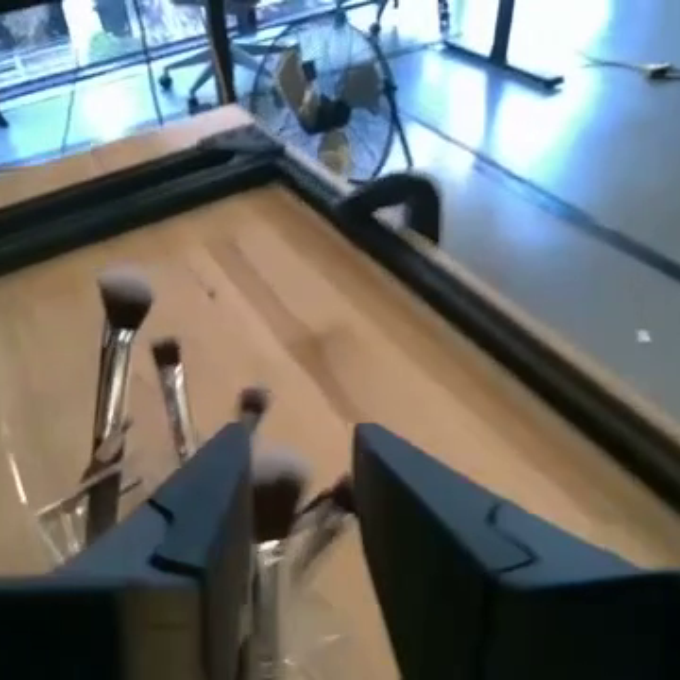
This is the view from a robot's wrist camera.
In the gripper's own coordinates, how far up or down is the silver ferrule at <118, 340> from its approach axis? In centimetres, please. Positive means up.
-3.2

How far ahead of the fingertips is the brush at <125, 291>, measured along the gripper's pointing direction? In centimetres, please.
14.0

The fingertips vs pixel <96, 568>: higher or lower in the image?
higher

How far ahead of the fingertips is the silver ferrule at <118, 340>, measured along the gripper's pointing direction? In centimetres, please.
13.8

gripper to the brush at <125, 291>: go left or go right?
left

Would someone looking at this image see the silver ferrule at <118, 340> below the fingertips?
no

